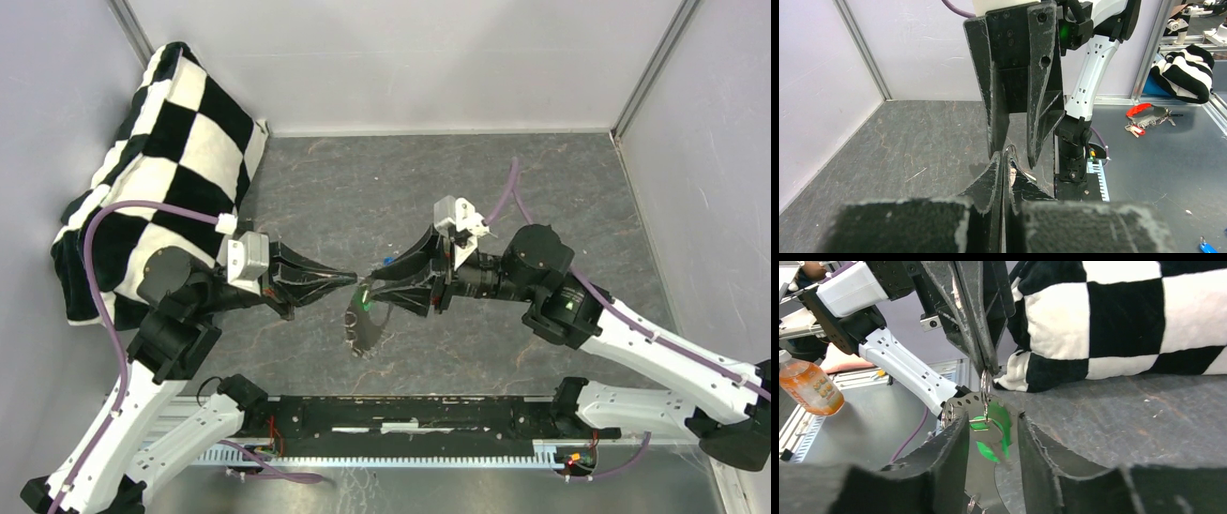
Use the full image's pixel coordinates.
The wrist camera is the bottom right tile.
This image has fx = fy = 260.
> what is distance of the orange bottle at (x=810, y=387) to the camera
63.6 centimetres
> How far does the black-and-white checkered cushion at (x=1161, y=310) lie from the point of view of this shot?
51.8 centimetres
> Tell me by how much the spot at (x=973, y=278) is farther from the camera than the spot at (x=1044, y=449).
6.4 centimetres
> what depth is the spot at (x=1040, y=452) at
8.8 centimetres
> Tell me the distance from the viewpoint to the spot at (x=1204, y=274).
50.6 centimetres
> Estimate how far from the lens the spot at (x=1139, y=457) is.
51.8 centimetres
